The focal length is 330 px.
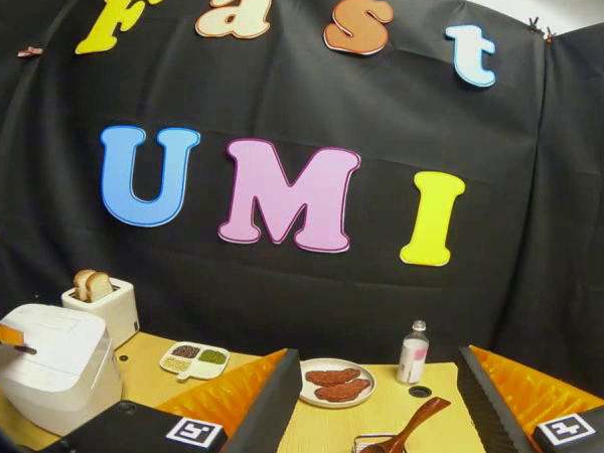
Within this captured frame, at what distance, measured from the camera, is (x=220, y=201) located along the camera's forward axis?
0.866m

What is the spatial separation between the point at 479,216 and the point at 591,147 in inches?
18.59

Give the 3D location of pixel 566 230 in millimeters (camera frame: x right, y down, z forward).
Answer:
(790, 25, 739)

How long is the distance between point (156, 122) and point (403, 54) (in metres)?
0.806

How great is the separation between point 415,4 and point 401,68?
38.0cm

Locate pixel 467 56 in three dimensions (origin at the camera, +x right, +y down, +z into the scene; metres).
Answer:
(0.554, -0.694, 0.889)

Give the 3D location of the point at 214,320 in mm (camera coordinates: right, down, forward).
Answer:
(-270, 311, 899)

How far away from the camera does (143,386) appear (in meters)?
0.565

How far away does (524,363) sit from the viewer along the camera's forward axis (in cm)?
76.5

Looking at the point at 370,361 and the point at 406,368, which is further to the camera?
the point at 370,361

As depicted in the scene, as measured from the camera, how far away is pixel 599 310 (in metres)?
0.564

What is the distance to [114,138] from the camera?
2.672 ft

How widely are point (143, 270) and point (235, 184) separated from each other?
0.405 m

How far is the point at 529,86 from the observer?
0.911 meters

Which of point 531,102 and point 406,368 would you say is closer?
point 406,368

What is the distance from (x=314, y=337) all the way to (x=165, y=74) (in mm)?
982

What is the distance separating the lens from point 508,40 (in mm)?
904

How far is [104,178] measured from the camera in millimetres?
822

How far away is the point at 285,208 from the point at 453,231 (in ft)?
1.666

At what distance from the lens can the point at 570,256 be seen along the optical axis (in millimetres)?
707
